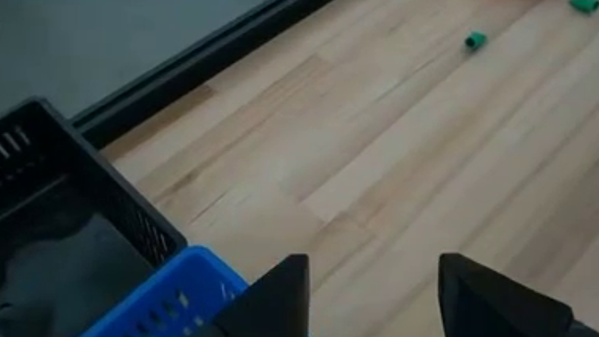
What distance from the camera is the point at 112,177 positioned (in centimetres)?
26.8

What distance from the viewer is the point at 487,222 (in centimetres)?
29.0

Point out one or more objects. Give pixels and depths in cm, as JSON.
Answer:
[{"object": "blue bin", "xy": [158, 329], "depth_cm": 23.4}]

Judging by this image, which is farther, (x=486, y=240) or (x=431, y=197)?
(x=431, y=197)

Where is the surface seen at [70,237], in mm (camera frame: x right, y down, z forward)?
(-136, 41, 311)

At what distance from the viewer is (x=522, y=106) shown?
0.34m

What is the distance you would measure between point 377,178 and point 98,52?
1722 mm

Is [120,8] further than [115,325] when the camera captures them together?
Yes

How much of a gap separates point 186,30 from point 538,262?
175.5 cm

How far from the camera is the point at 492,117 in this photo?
1.120ft

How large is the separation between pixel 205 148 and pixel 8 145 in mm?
114

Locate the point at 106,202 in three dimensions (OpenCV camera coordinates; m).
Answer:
(-0.111, 0.020, 0.302)

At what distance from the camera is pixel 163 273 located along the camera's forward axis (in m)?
0.22

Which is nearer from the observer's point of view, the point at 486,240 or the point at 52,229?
the point at 486,240

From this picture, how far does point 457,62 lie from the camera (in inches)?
14.99

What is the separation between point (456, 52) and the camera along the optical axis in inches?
15.25

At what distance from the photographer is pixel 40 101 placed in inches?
12.08

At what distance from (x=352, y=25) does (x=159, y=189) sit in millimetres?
205
